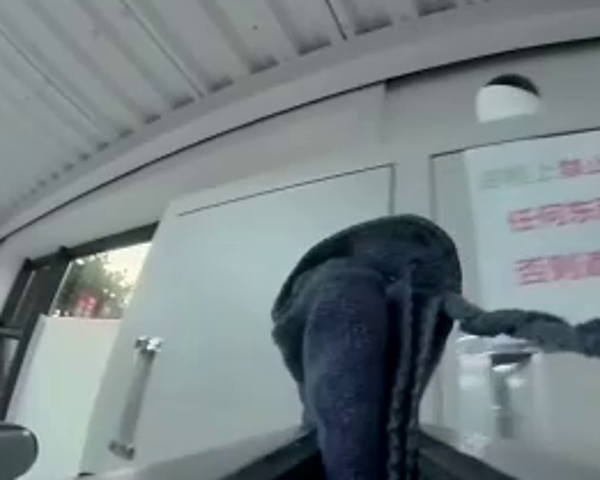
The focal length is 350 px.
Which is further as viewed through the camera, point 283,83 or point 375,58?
point 283,83

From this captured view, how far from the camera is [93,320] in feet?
6.417

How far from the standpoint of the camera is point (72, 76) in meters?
1.598

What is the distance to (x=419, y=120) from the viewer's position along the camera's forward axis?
0.974 m

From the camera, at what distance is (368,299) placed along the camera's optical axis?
9.2 cm

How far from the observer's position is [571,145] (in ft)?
0.634

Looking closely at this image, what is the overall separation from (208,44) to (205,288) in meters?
1.384

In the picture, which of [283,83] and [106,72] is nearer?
[283,83]

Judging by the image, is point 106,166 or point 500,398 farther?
point 106,166

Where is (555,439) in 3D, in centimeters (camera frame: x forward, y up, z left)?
(12.2, -9.6, -11.6)

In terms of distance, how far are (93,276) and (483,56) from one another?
2.540 m

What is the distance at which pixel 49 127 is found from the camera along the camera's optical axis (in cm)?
195.4

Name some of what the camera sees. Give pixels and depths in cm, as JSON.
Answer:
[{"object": "cloth", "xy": [359, 341], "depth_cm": 8.7}]

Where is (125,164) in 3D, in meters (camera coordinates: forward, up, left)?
(1.800, 0.399, 0.932)

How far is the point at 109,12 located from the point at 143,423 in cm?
163.4

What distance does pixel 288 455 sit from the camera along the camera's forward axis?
0.265 ft

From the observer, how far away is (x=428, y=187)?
0.790ft

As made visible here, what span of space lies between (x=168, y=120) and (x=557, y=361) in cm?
181.6
